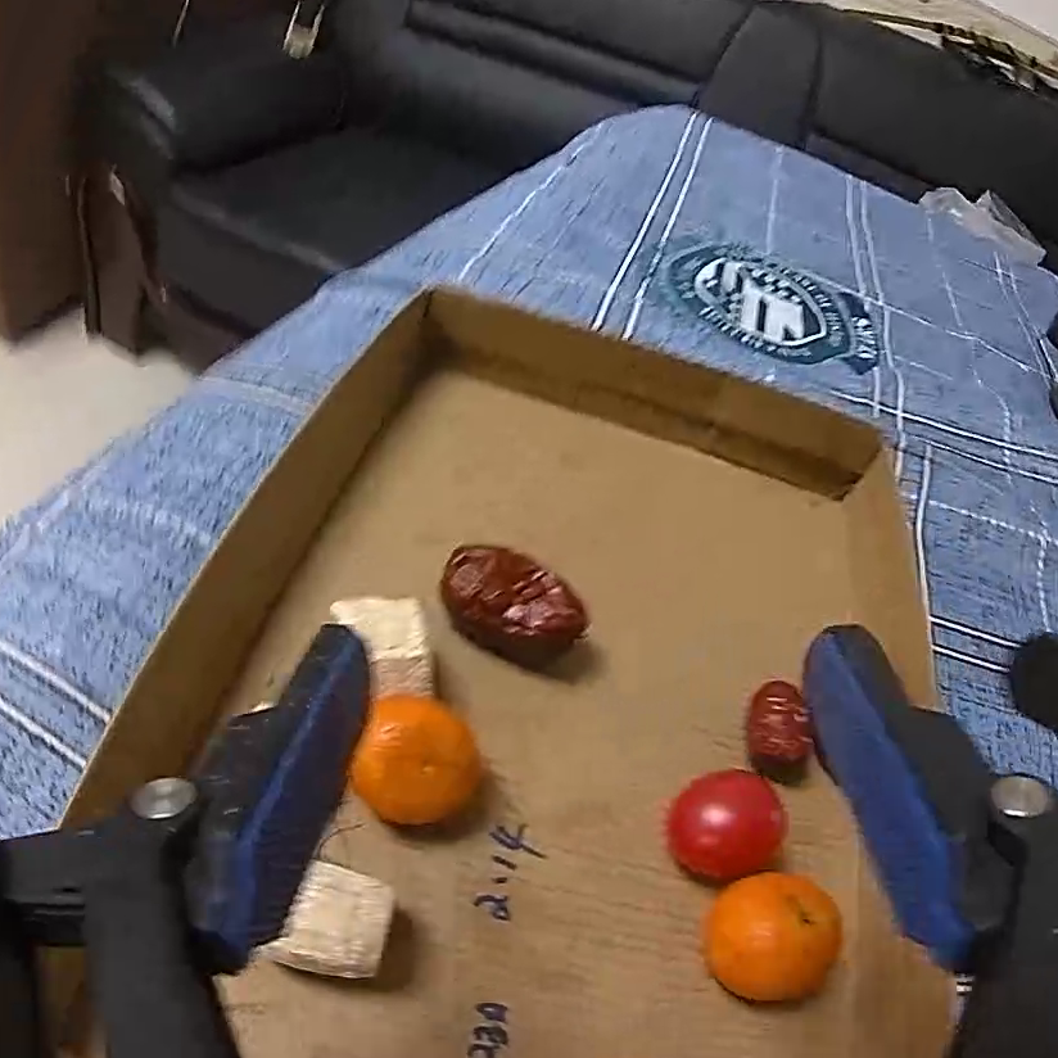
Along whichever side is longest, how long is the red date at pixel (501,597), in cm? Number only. 4.3
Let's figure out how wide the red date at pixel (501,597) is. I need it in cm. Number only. 2.9
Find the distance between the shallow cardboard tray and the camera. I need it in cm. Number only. 30.4
